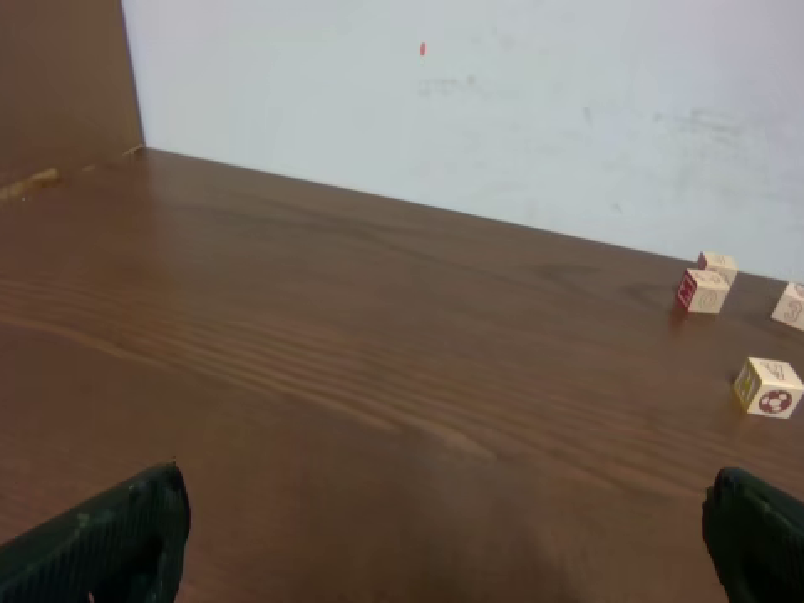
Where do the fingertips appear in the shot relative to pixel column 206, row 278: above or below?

The fingertips appear below pixel column 206, row 278 in the shot.

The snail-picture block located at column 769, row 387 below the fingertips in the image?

No.

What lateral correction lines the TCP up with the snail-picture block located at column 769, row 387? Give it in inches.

Estimate: 8.7 inches right.

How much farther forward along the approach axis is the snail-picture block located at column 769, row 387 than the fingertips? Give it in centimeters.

Around 23.9 centimeters to go.

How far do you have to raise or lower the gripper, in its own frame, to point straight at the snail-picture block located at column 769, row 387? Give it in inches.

Move 5.7 inches down.

